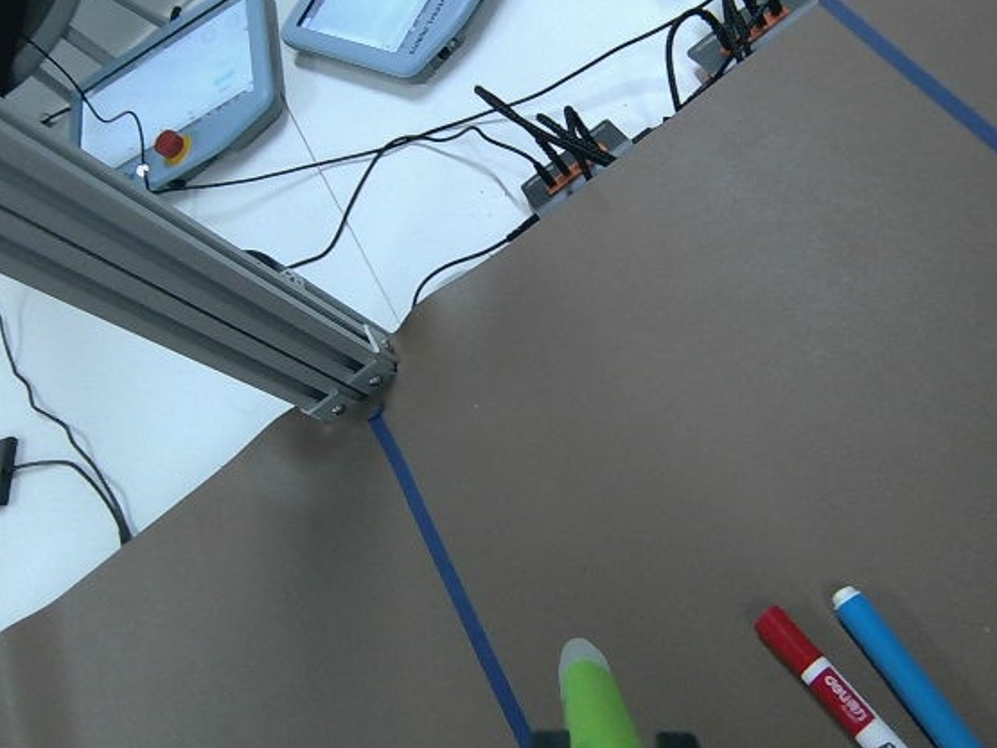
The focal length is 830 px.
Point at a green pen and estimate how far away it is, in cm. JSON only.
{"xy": [602, 732], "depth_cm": 15.9}
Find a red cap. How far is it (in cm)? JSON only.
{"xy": [775, 624], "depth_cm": 39.8}
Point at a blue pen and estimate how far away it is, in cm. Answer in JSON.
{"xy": [926, 702], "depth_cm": 35.2}
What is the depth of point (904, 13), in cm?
49.9
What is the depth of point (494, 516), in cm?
49.7
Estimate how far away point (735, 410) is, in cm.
45.3
